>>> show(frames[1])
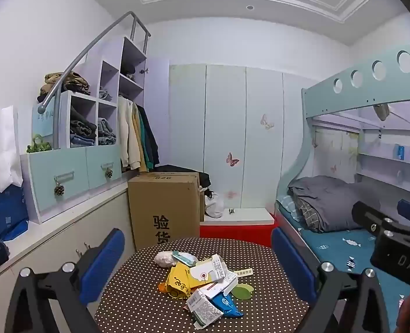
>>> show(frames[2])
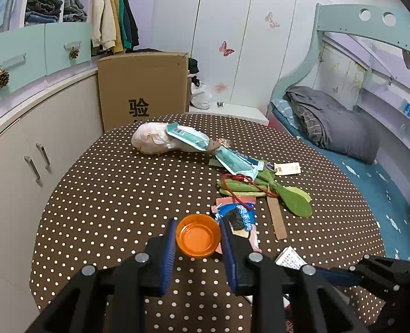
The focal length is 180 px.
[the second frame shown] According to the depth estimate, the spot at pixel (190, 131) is 274mm from the camera.
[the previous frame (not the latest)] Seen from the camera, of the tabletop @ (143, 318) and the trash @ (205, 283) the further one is the trash.
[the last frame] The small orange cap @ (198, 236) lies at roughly 118mm from the camera.
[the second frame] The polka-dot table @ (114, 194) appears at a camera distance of 205mm.
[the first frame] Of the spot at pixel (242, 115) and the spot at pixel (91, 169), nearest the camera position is the spot at pixel (91, 169).
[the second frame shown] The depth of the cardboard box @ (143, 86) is 753mm.
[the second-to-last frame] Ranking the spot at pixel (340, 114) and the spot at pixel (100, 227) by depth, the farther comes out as the spot at pixel (340, 114).
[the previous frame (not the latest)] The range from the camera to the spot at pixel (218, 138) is 1717mm.
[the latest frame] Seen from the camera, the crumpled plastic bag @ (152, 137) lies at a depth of 243mm.
